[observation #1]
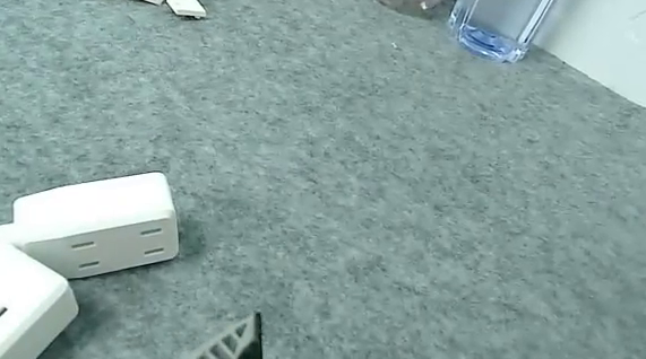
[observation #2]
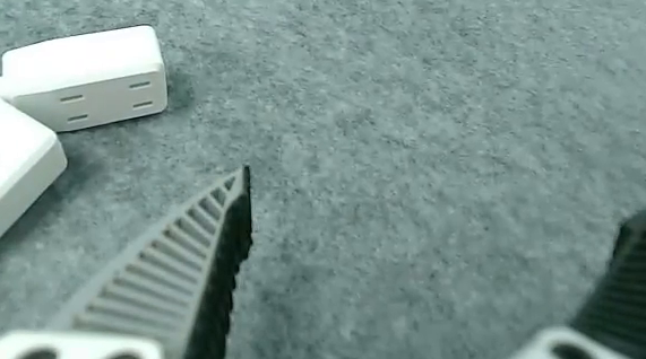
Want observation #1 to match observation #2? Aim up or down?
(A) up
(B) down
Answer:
B
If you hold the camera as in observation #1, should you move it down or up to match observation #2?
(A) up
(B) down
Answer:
B
